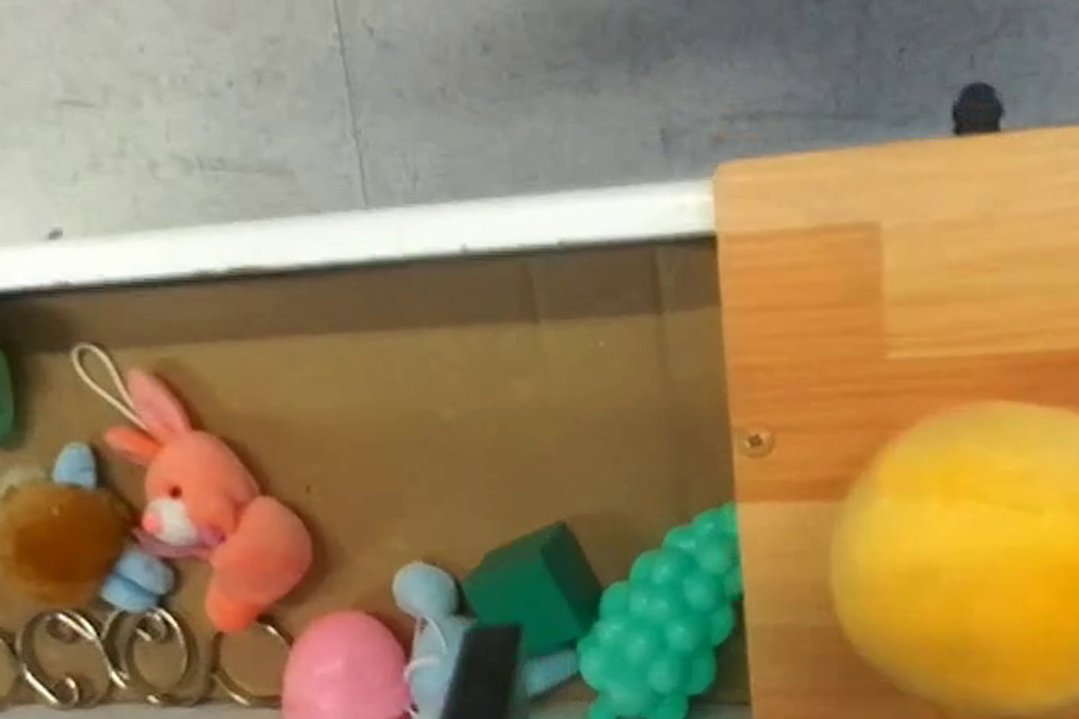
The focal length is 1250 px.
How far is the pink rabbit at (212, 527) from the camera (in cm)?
42.5
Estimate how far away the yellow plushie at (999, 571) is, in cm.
24.4
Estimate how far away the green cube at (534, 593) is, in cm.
40.3
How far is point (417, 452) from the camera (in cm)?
41.1
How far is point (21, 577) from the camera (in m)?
0.417
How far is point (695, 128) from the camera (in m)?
0.827
